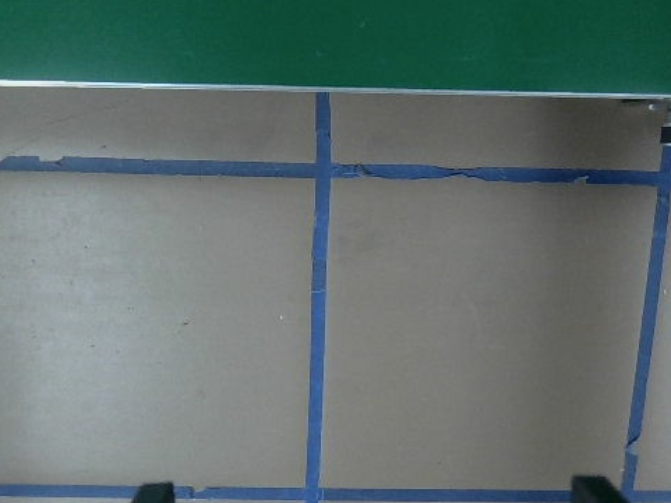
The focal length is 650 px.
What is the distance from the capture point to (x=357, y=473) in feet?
1.573

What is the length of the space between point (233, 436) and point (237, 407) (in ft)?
0.075

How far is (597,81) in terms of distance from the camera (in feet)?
1.194

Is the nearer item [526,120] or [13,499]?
[526,120]

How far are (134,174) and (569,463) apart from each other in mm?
378

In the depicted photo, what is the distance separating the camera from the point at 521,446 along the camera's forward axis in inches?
18.97

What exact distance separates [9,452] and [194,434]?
0.445 ft

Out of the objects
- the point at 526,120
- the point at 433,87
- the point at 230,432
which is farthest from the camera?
the point at 230,432

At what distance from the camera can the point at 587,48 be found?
362 millimetres

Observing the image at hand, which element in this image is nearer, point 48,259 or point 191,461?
point 48,259

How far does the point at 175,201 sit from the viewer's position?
43.9 cm

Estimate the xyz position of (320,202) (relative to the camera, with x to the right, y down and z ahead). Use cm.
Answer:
(-1.1, -3.3, 44.4)

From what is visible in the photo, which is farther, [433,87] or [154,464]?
[154,464]

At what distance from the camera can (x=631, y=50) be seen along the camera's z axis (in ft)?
1.192

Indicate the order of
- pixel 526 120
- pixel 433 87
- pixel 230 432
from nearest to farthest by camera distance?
pixel 433 87, pixel 526 120, pixel 230 432

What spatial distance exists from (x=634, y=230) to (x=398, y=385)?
0.198 meters

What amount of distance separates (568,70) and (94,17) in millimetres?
261

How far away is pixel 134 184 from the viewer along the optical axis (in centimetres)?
43.6

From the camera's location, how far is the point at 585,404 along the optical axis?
0.478 metres

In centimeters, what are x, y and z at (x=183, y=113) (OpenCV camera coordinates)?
(-10.1, -9.2, 42.9)

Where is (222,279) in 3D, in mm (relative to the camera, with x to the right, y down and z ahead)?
(-79, 19, 450)

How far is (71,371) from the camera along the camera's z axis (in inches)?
17.95

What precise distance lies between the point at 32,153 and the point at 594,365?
419 millimetres
